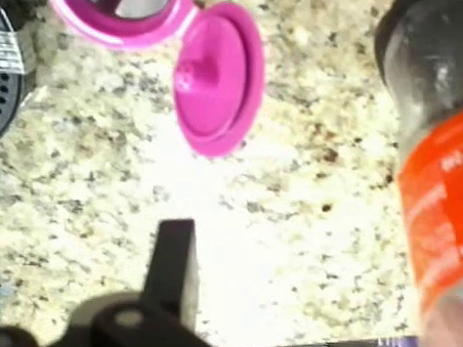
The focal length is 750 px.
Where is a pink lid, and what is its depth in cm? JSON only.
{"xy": [220, 61], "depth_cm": 24.7}
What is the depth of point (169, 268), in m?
0.133
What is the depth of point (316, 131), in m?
0.353
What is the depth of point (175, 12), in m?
0.266
